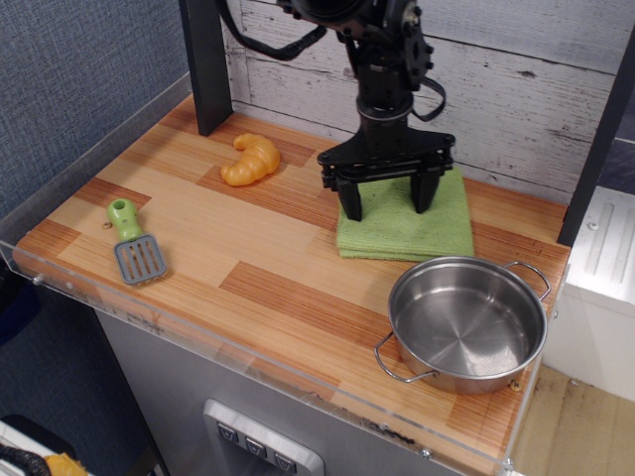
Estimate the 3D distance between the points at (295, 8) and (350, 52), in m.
0.079
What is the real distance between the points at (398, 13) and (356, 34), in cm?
2.6
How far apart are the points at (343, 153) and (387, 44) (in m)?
0.113
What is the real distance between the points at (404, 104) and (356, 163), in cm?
5.9
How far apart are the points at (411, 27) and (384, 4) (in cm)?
3.1
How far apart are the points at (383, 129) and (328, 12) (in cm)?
13.8
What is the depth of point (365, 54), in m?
0.397
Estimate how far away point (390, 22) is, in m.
0.334
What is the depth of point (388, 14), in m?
0.333
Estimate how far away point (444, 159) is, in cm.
46.2
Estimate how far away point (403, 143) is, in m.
0.435
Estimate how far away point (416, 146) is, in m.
0.449
